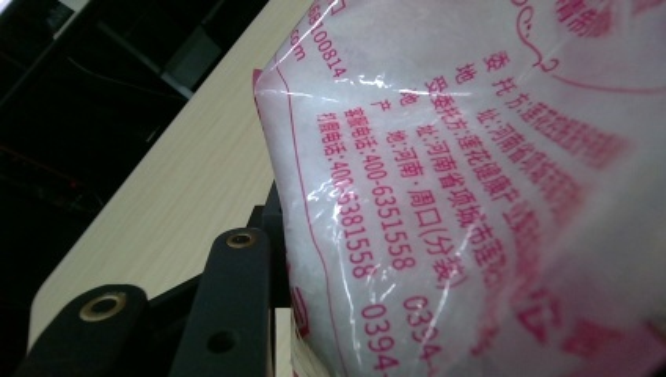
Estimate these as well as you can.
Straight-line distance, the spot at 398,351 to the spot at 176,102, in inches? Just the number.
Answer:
65.9
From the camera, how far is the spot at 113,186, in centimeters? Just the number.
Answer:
162.3
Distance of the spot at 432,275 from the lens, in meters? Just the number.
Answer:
0.069
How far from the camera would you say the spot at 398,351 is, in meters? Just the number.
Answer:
0.065
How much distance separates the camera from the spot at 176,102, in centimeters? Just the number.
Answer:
152.1
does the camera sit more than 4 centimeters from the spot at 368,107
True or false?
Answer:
true
